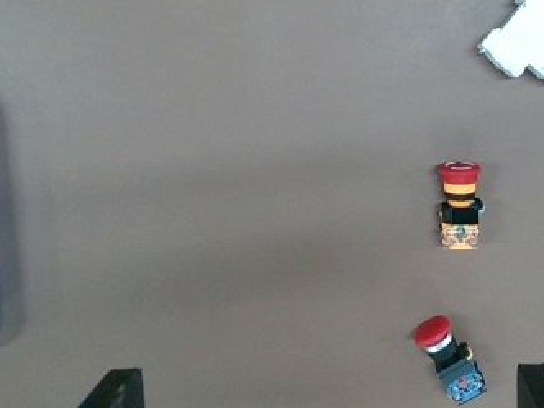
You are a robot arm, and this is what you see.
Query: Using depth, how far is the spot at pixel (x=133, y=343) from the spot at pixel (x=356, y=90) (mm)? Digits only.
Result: 335
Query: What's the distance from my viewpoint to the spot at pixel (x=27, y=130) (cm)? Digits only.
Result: 65.0
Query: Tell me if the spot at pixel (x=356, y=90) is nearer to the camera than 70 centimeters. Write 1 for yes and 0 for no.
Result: 1
